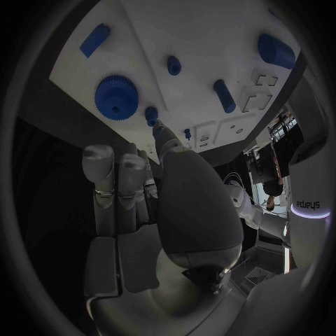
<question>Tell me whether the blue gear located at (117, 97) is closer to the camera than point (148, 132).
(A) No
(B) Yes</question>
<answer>(B) Yes</answer>
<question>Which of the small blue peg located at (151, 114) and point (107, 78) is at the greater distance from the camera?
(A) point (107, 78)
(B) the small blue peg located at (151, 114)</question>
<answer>(B) the small blue peg located at (151, 114)</answer>
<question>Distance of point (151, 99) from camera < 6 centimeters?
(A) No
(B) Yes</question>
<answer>(A) No</answer>
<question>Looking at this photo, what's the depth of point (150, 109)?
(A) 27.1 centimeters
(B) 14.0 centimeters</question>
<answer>(B) 14.0 centimeters</answer>
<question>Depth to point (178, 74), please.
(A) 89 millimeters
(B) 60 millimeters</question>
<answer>(A) 89 millimeters</answer>
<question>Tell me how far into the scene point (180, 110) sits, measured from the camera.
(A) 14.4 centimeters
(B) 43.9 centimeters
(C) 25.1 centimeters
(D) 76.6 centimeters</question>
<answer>(A) 14.4 centimeters</answer>
